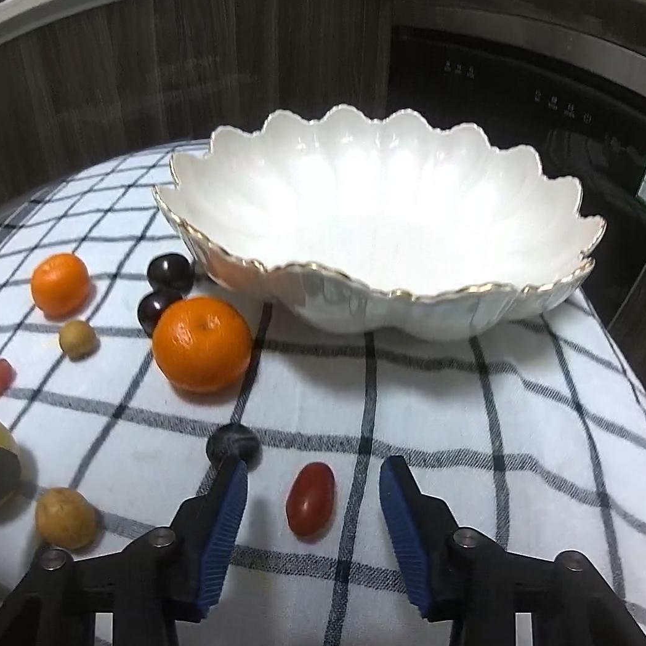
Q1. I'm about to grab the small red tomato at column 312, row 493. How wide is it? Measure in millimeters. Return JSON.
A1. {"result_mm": 17}

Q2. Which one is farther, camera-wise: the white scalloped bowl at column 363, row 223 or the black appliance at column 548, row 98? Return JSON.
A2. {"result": "black appliance"}

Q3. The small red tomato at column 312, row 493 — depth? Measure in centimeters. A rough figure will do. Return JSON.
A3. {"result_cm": 13}

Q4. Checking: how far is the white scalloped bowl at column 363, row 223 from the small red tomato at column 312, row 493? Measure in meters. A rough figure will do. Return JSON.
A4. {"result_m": 0.21}

